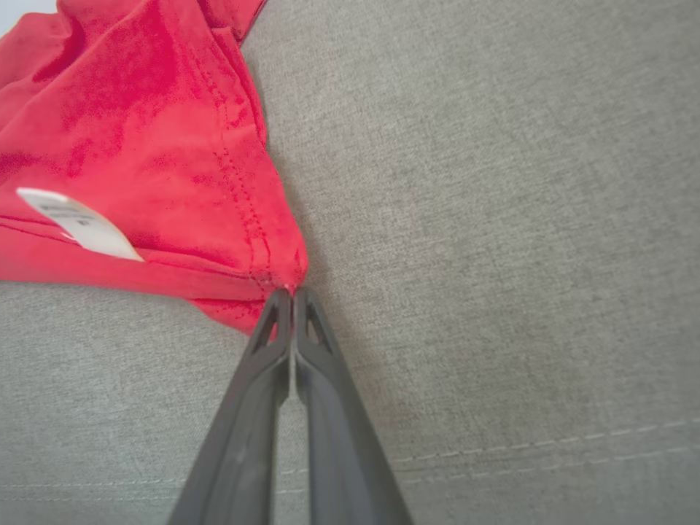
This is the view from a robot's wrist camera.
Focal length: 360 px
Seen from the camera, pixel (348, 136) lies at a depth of 0.138 metres.
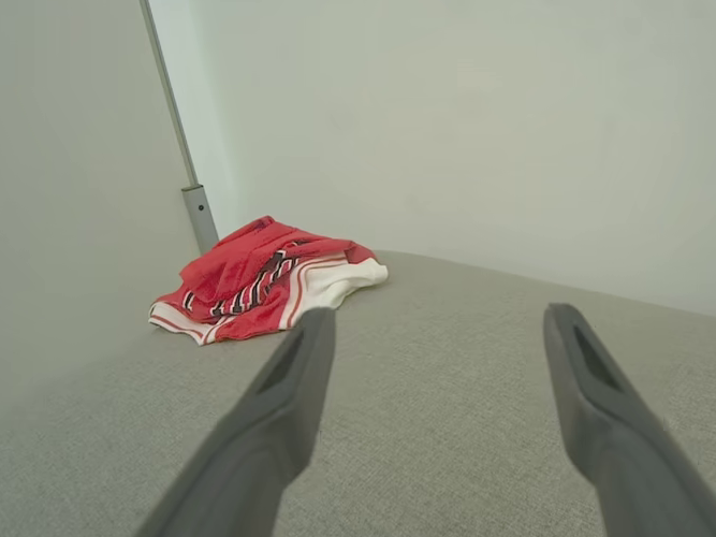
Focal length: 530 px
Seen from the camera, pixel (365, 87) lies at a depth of 0.840 metres.
